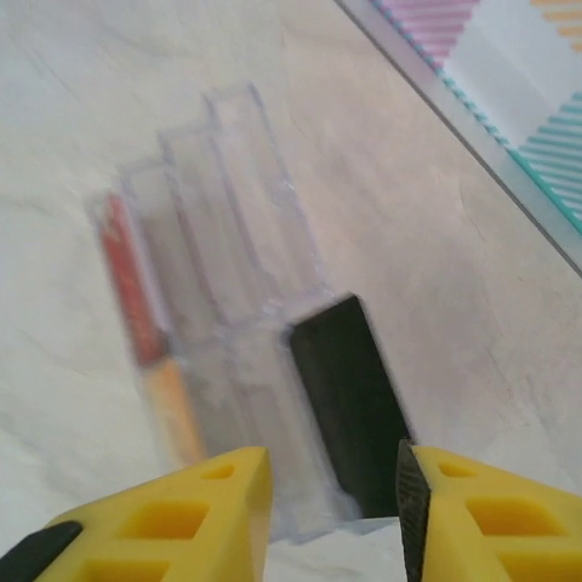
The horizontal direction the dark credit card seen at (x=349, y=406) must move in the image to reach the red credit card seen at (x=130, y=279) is left.
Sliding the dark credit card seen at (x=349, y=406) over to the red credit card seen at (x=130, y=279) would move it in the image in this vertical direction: up.
